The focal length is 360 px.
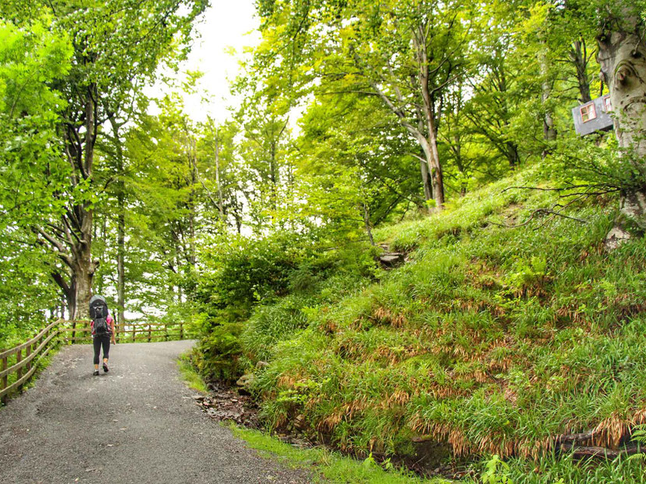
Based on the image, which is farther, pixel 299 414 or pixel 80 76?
pixel 80 76

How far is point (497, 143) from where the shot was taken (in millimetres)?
15234

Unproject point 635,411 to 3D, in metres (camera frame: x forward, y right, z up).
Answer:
(3.53, 2.96, -1.61)

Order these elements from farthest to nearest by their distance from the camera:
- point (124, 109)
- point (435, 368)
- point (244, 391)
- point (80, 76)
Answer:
point (124, 109), point (80, 76), point (244, 391), point (435, 368)

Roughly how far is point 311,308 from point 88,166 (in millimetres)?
12071

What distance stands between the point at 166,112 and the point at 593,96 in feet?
67.2

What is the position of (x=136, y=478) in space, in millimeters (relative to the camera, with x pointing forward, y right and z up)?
(4121, -2138, -2704)

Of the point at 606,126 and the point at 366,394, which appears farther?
the point at 606,126

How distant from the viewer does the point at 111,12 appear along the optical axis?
19.3 feet

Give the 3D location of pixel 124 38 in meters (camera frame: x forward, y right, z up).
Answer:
(5.76, -3.19, 3.26)

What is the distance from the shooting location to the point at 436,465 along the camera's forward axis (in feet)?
14.2

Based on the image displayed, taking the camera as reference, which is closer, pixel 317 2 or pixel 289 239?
pixel 317 2

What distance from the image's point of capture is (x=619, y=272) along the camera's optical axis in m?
5.17

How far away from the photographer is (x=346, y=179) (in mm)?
9234

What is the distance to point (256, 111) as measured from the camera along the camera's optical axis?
12.3m

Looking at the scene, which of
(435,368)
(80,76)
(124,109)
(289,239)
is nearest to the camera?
(435,368)

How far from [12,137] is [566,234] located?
9553 mm

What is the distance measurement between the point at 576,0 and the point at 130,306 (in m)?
23.5

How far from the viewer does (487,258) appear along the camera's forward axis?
718 cm

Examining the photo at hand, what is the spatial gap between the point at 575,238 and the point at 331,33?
824cm

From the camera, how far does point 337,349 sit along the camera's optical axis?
261 inches

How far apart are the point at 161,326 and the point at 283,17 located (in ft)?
59.6

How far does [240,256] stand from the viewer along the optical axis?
10045mm
